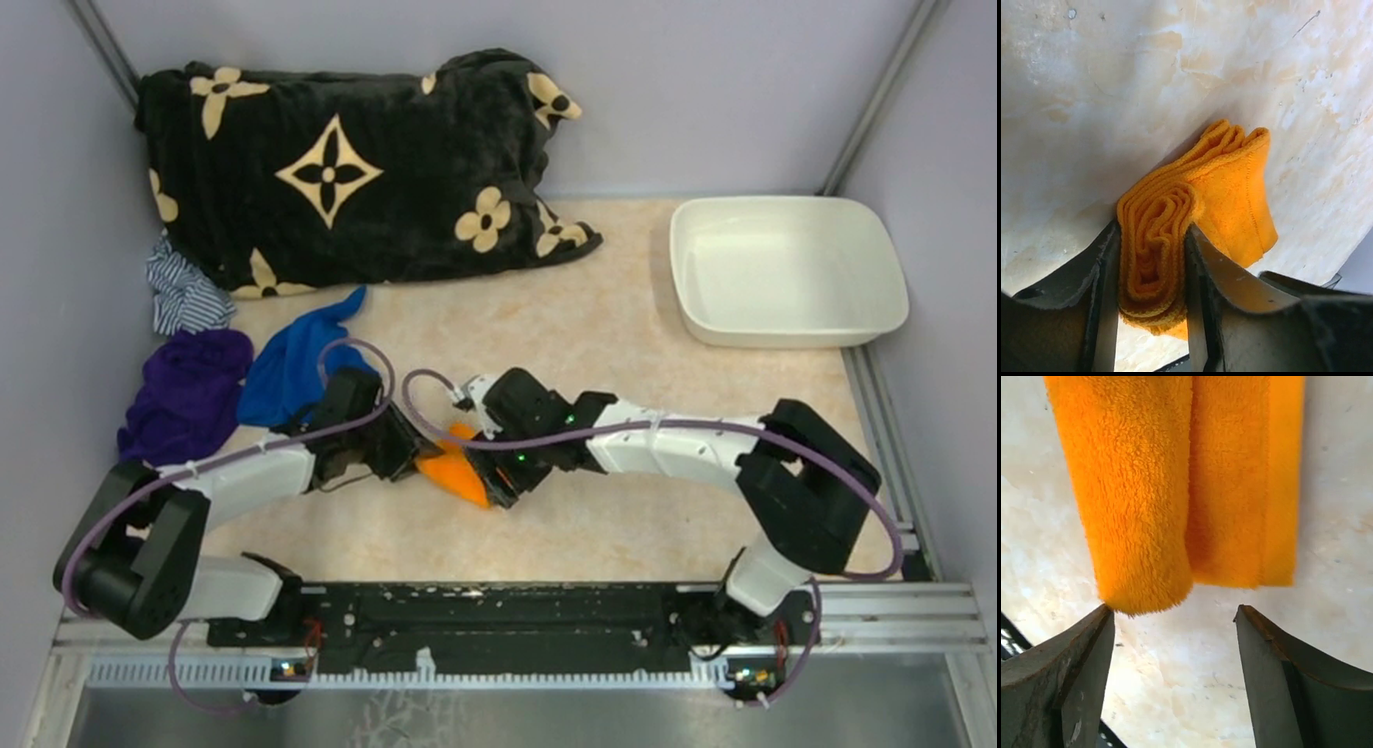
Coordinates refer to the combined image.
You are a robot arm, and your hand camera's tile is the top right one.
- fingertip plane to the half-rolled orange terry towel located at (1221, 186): 24mm
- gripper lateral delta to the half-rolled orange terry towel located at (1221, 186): Right: 34mm
